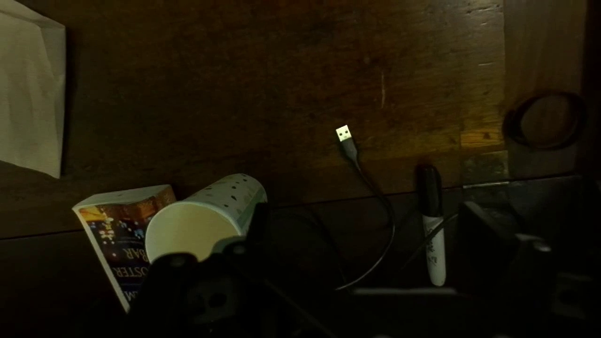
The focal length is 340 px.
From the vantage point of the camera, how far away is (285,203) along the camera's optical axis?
1.216ft

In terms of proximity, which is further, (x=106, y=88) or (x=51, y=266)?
(x=51, y=266)

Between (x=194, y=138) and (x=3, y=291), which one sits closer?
(x=194, y=138)

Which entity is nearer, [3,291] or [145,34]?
[145,34]

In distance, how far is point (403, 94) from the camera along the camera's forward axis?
12.36 inches

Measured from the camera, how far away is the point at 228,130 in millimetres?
351

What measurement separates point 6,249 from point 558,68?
657 millimetres

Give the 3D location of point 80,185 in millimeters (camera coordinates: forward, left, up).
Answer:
(403, 259, -17)

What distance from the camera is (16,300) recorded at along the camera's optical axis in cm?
49.0

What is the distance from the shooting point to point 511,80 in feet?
0.975

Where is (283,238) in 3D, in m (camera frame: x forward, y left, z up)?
(0.388, 0.022, -0.076)

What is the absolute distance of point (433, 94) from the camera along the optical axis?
31.0cm

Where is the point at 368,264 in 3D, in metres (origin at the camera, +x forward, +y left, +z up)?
(0.383, -0.073, -0.103)

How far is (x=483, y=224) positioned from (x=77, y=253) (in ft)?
1.570

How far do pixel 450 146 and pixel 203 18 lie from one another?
0.847 ft

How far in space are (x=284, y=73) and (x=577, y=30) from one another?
243 mm

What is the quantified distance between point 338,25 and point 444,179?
176 mm

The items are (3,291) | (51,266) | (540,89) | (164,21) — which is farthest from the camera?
(3,291)

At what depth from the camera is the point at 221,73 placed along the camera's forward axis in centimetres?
33.2

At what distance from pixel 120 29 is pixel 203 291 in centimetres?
31.7

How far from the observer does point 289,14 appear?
0.305 meters

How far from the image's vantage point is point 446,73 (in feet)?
0.994

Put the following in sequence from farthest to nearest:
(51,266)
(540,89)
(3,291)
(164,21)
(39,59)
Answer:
1. (3,291)
2. (51,266)
3. (39,59)
4. (164,21)
5. (540,89)
